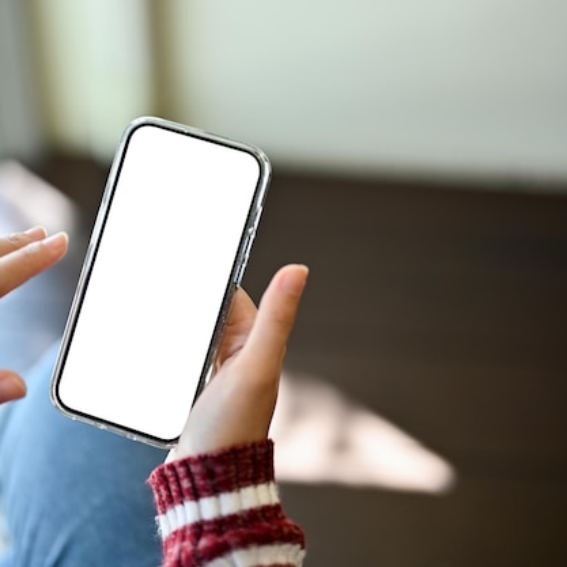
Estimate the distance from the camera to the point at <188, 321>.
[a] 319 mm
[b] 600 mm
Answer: [b] 600 mm
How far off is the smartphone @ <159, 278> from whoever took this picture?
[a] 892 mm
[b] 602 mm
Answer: [b] 602 mm
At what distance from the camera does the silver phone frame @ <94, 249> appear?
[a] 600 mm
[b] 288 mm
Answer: [a] 600 mm
